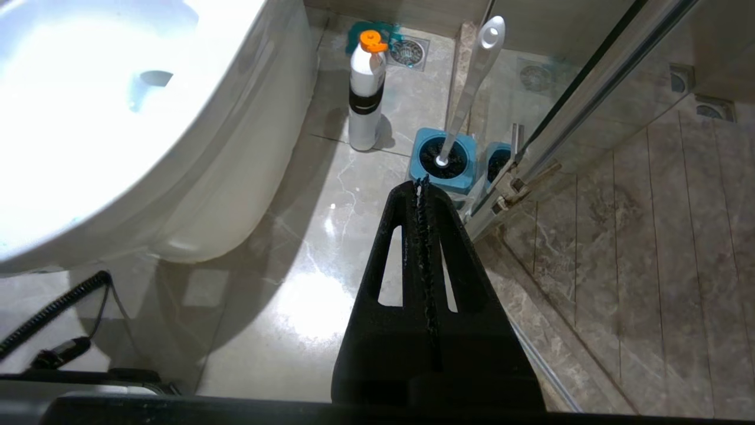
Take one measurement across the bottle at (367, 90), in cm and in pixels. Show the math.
Real span ≈ 5.8 cm
Endpoints: (350, 88), (383, 92)
Apparent span = √((383 − 350)² + (92 − 88)²) = 33 px
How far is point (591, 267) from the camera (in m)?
0.71
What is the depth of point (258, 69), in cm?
45.0
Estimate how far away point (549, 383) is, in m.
0.60
